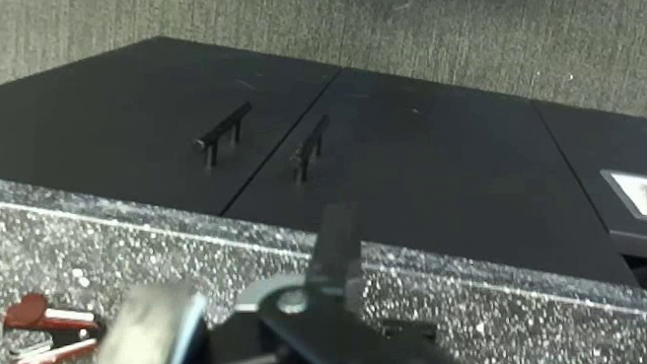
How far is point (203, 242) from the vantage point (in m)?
0.48

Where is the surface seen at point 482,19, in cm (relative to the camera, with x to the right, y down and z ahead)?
(27.7, -28.5, 123.1)

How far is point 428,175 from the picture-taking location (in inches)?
26.54

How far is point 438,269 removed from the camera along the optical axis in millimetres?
465

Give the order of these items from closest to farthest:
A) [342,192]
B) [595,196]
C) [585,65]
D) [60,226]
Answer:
[60,226], [342,192], [595,196], [585,65]

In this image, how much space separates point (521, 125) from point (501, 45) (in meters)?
0.36

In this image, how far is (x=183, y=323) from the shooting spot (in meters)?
0.11

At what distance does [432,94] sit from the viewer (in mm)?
1035

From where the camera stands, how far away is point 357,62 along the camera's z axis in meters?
1.29

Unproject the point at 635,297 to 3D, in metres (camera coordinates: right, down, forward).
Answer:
(0.203, 0.076, 0.451)

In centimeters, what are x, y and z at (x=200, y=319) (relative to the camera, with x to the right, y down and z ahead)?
(-1.7, 2.0, 11.0)

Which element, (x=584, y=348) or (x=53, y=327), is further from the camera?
(x=53, y=327)

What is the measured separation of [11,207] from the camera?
1.621ft

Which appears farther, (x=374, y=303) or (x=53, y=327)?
(x=53, y=327)

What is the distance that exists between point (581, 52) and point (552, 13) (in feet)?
0.29

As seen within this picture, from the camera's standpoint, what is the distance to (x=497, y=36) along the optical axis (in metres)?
1.24

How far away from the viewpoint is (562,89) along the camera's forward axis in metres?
1.25

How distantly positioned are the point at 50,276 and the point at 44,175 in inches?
3.61

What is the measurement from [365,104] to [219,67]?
221 millimetres

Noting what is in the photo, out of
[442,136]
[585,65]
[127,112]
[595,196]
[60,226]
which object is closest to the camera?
[60,226]

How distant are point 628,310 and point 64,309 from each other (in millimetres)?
367

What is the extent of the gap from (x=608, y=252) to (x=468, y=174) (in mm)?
182

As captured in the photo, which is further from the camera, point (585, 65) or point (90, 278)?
point (585, 65)
